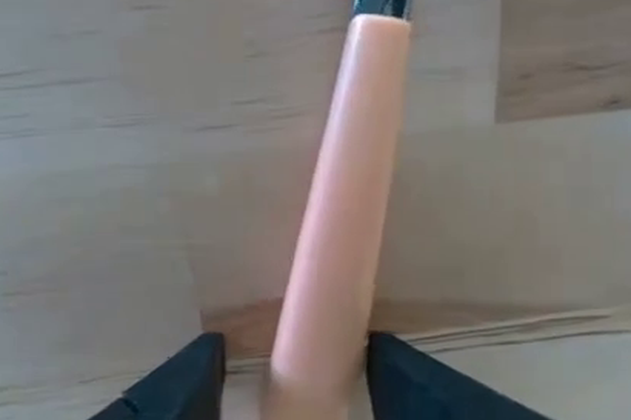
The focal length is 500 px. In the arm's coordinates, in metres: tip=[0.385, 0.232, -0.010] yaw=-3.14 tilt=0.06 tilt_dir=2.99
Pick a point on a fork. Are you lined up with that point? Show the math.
Fork: at (336, 253)
Going straight down, the gripper lands at: (301, 352)
Gap right in the picture ~ 0.003 m
Gap up in the picture ~ 0.027 m
Picture right, in the arm's axes = (cos(yaw), sin(yaw)) = (cos(-3.14), sin(-3.14)) = (-1.000, -0.002)
Picture up, in the arm's axes = (-sin(yaw), cos(yaw)) = (0.002, -1.000)
Move = gap right * picture right + gap up * picture up = 0.003 * (-1.000, -0.002) + 0.027 * (0.002, -1.000) = (-0.003, -0.027) m
New position = tip + move = (0.385, 0.232) + (-0.003, -0.027) = (0.382, 0.205) m
Length of the move = sqrt((-0.003)**2 + (-0.027)**2) = 0.027 m
Lined up (within 0.02 m)? 0.027 >= 0.02, so no
